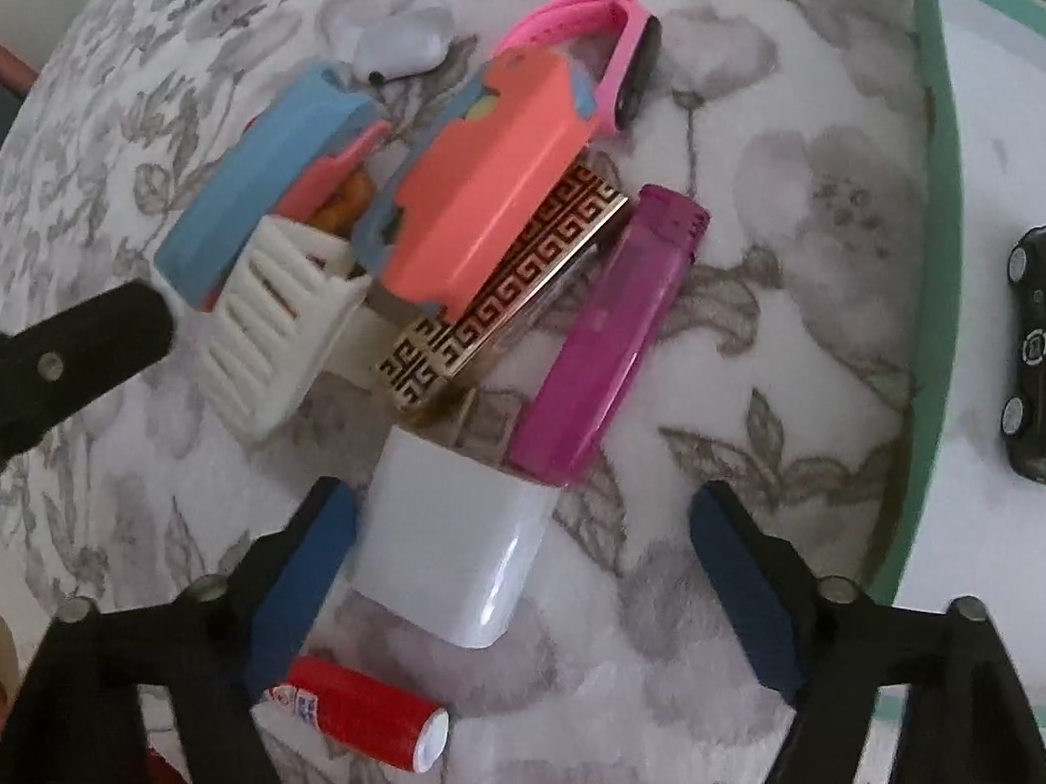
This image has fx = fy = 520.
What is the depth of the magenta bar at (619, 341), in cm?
13.0
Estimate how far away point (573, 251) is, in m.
0.127
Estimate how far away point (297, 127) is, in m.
0.103
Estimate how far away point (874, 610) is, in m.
0.060
